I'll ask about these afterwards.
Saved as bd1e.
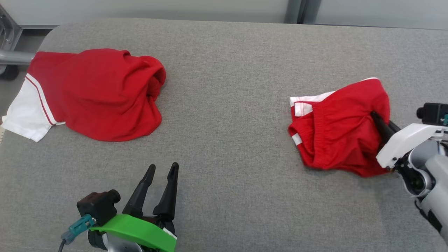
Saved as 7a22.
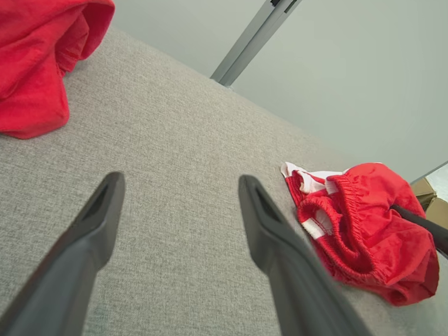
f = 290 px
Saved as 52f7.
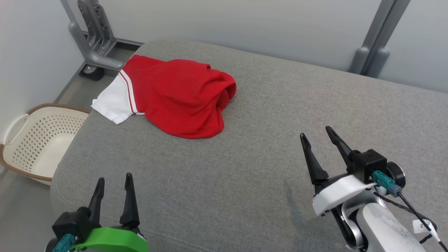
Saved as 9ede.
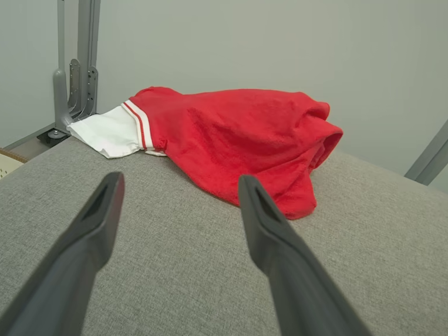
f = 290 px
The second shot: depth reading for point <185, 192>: 23.0 centimetres.
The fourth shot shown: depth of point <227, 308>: 20.9 centimetres.
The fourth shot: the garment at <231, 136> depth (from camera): 31.8 centimetres.
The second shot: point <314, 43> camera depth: 71.6 centimetres.
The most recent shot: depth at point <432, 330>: 24.9 centimetres.
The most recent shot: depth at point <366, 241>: 31.1 centimetres.
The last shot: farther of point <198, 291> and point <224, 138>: Point <224, 138>.
